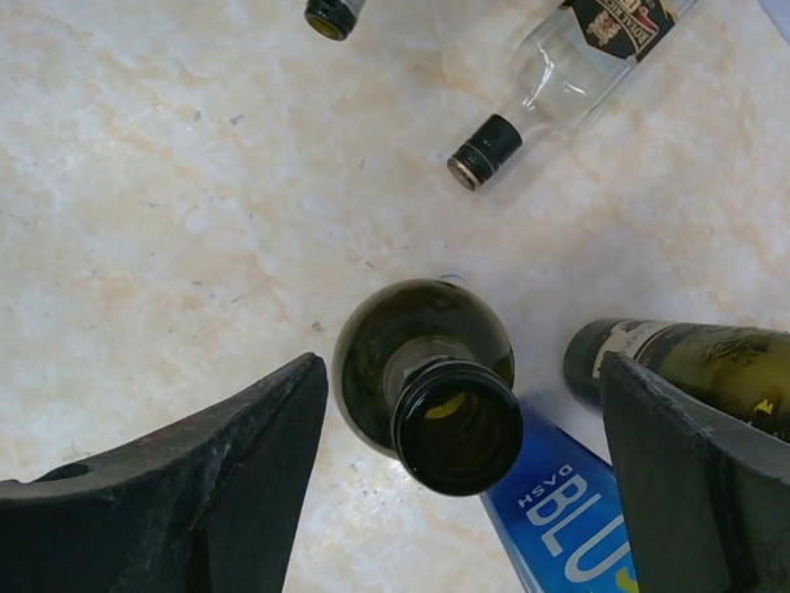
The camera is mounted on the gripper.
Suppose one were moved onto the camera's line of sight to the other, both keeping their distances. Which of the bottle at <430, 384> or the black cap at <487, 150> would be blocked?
The black cap

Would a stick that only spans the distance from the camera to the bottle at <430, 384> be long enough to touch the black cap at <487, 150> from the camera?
No

